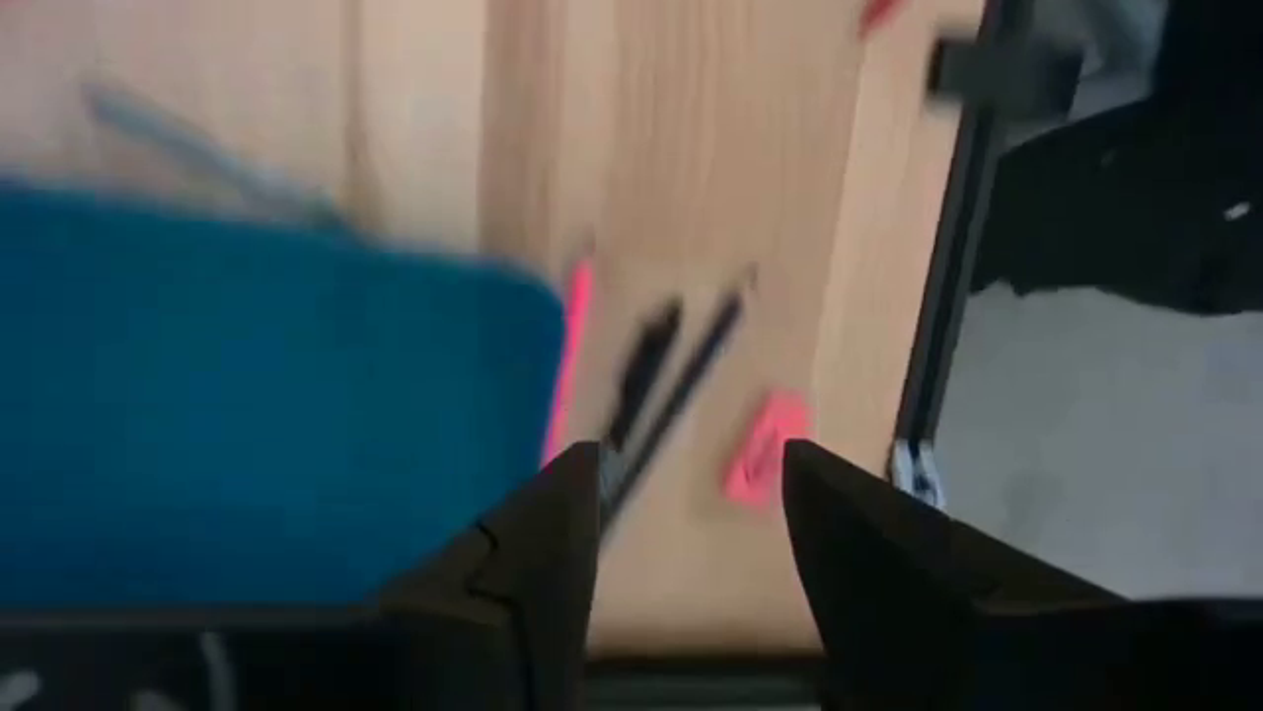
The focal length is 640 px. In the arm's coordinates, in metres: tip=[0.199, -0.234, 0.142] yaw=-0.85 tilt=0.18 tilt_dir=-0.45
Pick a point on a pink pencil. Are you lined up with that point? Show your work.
Pink pencil: pixel (581, 277)
Spot straight below the gripper: (597, 306)
Gap right in the image ≈ -0.006 m
Gap up in the image ≈ 0.012 m
Image right, in the arm's axes = (cos(yaw), sin(yaw)) = (cos(-0.85), sin(-0.85)) = (0.660, -0.751)
Image up, in the arm's axes = (-sin(yaw), cos(yaw)) = (0.751, 0.660)
Move = gap right × image right + gap up × image up = -0.006 × (0.660, -0.751) + 0.012 × (0.751, 0.660) = (0.005, 0.012) m
Target = tip + move = (0.199, -0.234) + (0.005, 0.012) = (0.204, -0.222) m
Length of the move = √(0.005² + 0.012²) = 0.013 m
Lined up (within 0.02 m)? 0.013 < 0.02, so yes
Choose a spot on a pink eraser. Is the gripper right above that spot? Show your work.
Pink eraser: pixel (782, 423)
Spot straight below the gripper: (597, 306)
Gap right in the image ≈ 0.080 m
Gap up in the image ≈ -0.054 m
Image right, in the arm's axes = (cos(yaw), sin(yaw)) = (cos(-0.85), sin(-0.85)) = (0.660, -0.751)
Image up, in the arm's axes = (-sin(yaw), cos(yaw)) = (0.751, 0.660)
Move = gap right × image right + gap up × image up = 0.080 × (0.660, -0.751) + (-0.054) × (0.751, 0.660) = (0.012, -0.096) m
Target = tip + move = (0.199, -0.234) + (0.012, -0.096) = (0.211, -0.330) m
Length of the move = √(0.012² + (-0.096)²) = 0.097 m
Lined up (within 0.02 m)? 0.097 ≥ 0.02, so no
